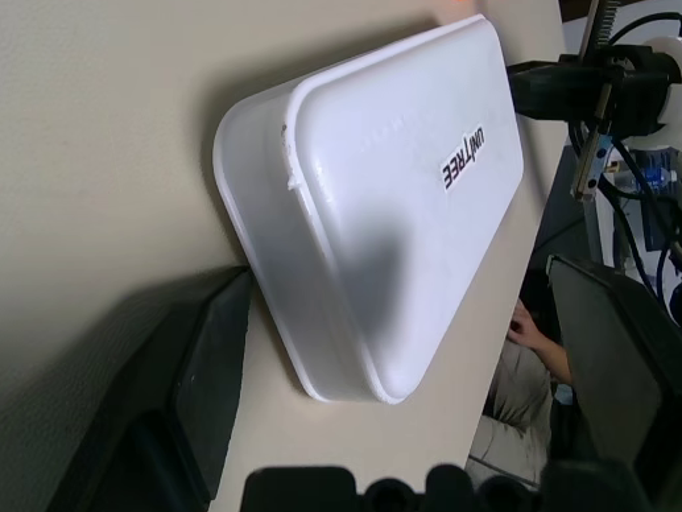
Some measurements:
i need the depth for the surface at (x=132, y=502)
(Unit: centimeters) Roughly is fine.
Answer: 7
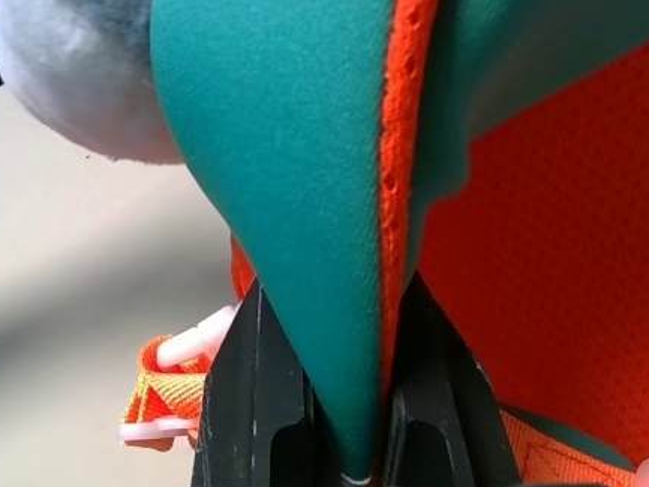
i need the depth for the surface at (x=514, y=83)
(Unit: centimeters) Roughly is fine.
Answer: 8
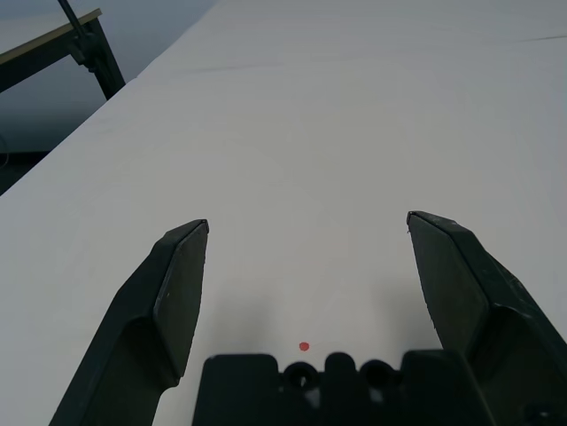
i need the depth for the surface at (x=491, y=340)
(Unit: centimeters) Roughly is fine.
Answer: 8
